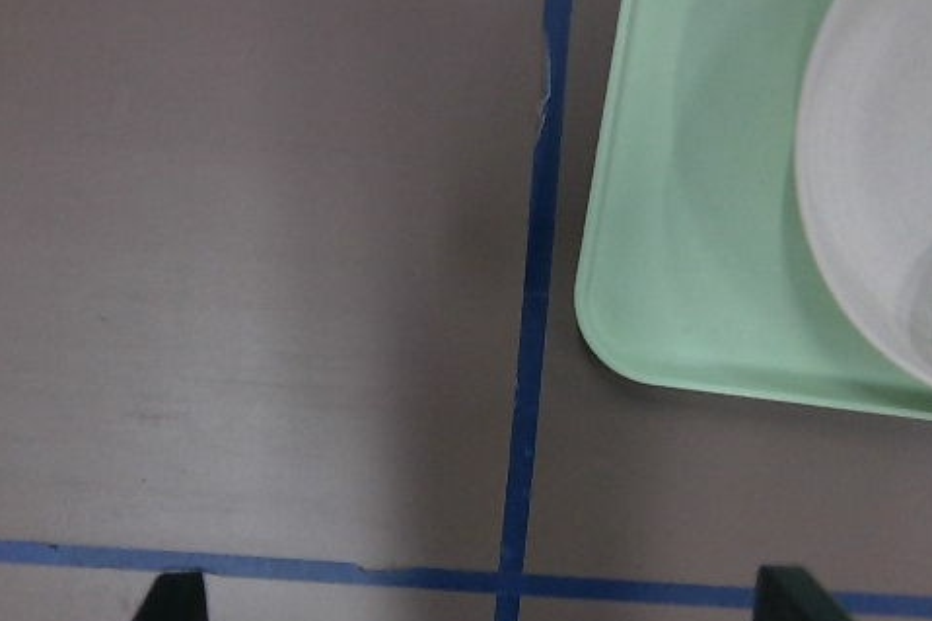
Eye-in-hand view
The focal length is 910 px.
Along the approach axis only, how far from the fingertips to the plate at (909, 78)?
20.0 cm.
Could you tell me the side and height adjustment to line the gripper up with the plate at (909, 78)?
Right: 16.5 cm, then up: 10.6 cm.
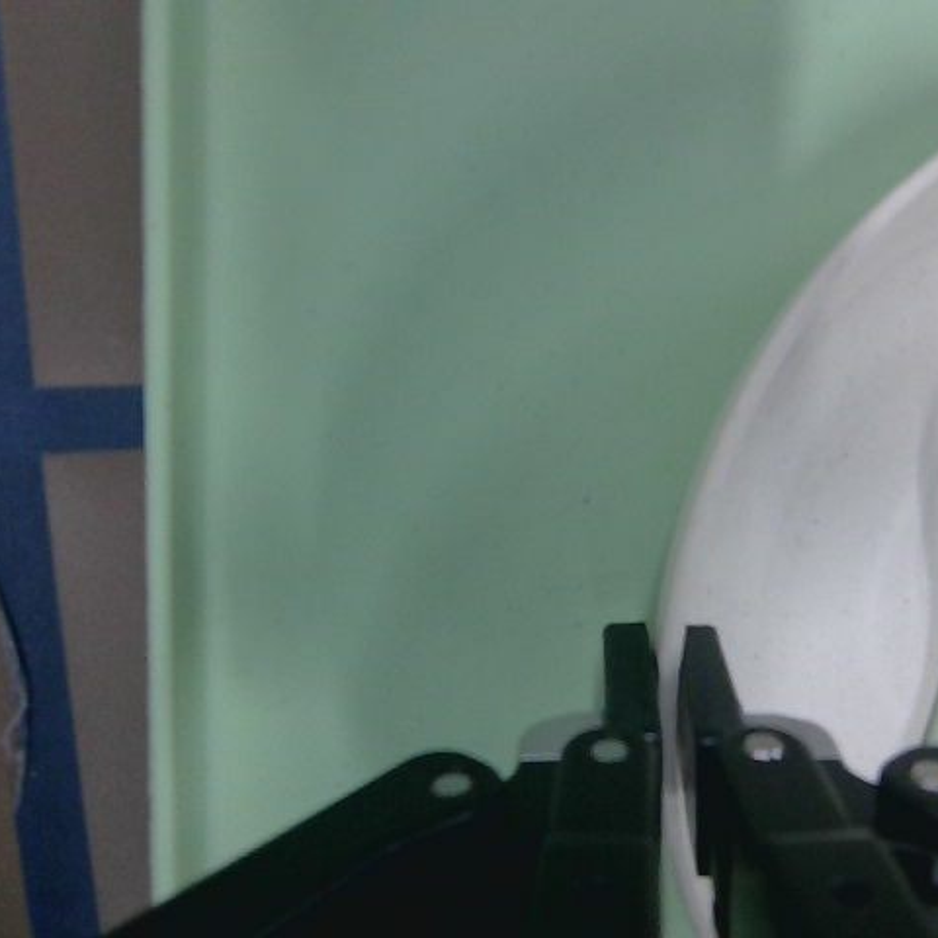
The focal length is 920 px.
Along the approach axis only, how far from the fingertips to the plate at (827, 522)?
3.3 cm.
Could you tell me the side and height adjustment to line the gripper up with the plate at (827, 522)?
Right: 3.5 cm, then up: 2.1 cm.
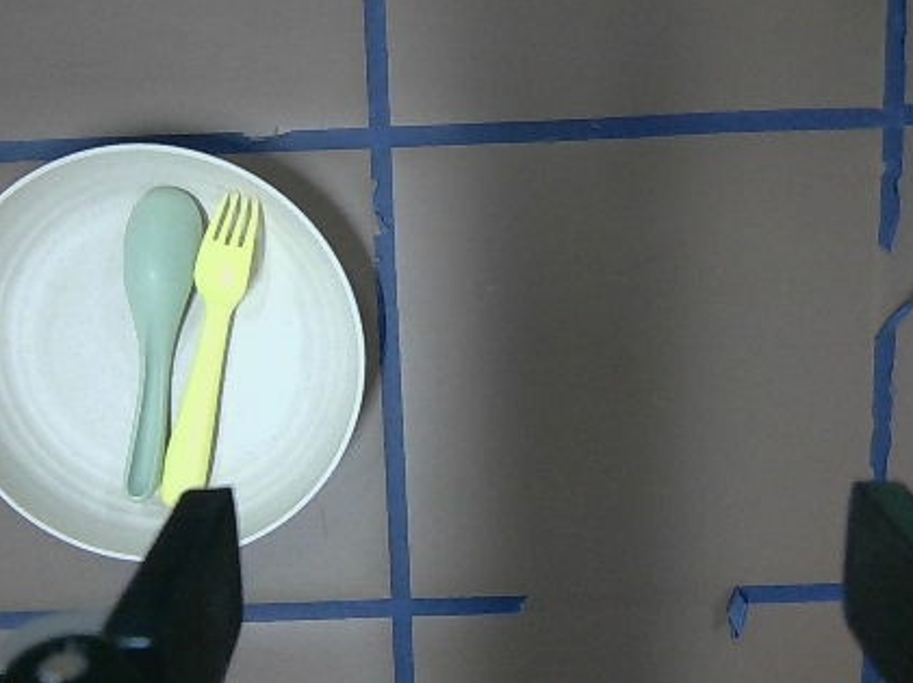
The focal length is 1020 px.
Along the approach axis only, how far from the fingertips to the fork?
30.9 cm.
